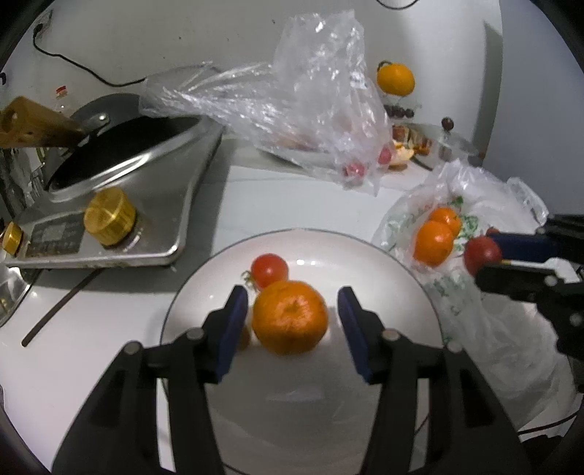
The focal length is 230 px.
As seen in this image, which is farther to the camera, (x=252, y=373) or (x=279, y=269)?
(x=279, y=269)

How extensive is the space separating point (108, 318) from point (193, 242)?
4.74 inches

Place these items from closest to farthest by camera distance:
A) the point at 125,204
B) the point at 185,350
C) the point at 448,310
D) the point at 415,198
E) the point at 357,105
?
the point at 185,350, the point at 125,204, the point at 448,310, the point at 415,198, the point at 357,105

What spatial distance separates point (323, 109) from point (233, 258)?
0.731 feet

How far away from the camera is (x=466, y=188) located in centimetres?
19.7

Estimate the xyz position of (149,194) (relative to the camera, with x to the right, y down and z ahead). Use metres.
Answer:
(-0.108, -0.031, 0.145)

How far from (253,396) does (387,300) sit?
0.114 metres

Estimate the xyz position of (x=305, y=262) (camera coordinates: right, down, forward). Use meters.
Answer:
(0.012, 0.022, 0.178)

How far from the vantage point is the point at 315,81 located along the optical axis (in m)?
0.225

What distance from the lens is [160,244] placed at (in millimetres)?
124

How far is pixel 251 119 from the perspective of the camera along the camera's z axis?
0.938 ft

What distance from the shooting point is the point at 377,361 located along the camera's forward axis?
0.066m

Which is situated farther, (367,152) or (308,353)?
(367,152)

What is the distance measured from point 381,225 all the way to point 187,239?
198 mm

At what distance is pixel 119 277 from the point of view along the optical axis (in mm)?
179

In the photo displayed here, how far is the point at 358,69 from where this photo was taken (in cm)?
26.1

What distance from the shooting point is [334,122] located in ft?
0.881

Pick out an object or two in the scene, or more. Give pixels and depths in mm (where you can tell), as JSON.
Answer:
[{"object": "wok", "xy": [122, 148], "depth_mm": 195}, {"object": "crumpled clear bag", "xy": [310, 102]}, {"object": "red tomato", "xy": [270, 270], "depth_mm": 155}, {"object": "white plate", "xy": [383, 270], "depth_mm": 158}, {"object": "mandarin", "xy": [290, 322], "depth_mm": 103}, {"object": "small yellow fruit", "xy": [244, 336]}]
